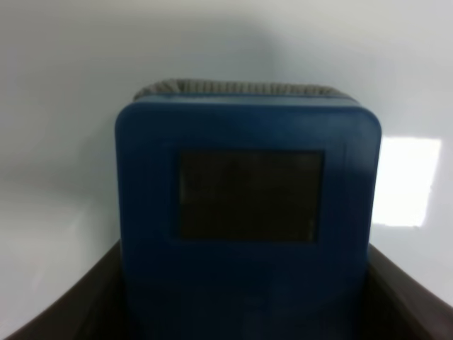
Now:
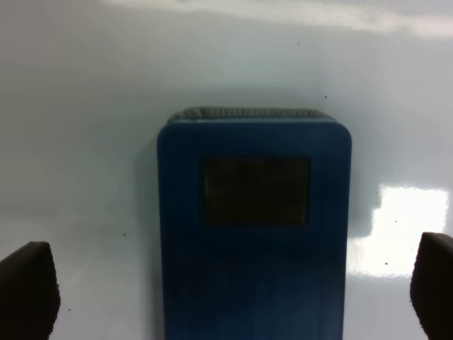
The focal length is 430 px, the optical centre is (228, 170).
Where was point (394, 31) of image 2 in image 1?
out of view
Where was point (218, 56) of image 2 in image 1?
[263, 15]
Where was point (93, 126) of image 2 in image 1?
[126, 90]
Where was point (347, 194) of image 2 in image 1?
moved
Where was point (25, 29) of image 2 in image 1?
out of view
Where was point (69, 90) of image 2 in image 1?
[101, 50]
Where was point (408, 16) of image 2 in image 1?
out of view
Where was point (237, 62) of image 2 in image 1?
[283, 23]
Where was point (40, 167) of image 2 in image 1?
[71, 133]
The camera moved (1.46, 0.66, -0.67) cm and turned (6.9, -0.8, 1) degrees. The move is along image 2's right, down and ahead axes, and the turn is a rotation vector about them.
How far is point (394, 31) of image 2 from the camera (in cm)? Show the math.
Match in image 1: out of view, so can't triangulate
Estimated depth ~ 13.8 cm
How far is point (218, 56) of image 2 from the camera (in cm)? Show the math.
Match in image 1: (263, 15)
Lens distortion: small
Without the rotation = (263, 15) rotated by (-6.9, 0.8, -1) degrees = (266, 71)
Parallax in x = 266 - 218 = 48 px
Pixels from centre = 266 - 228 = 38 px
Depth = (focal length * move right - pixels from centre * move ahead) / parallax = (430 * 1.46 - 38 * (-0.67)) / 48 = (627.8 - (-25.46)) / 48 = 653.26 / 48 = 13.6 cm
